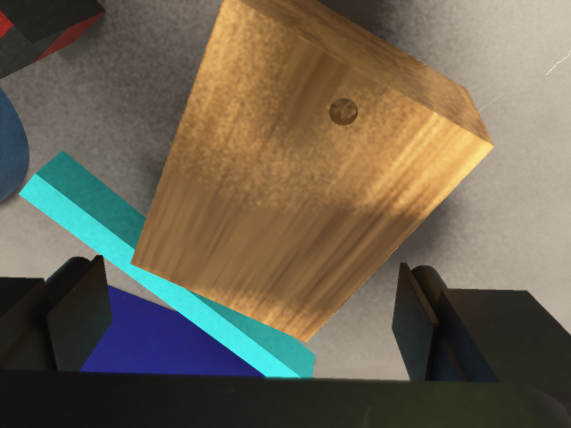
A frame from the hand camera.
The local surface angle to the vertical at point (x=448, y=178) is 90°.
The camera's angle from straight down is 39°.
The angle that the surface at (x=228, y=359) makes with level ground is 90°.
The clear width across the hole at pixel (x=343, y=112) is 0.8 cm.
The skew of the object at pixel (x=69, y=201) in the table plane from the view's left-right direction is 47°.
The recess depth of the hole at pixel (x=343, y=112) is 0.5 cm.
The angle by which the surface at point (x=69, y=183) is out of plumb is 0°.
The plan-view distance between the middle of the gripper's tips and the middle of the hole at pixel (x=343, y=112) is 4.8 cm.
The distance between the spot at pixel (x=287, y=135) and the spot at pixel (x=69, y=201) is 11.6 cm.
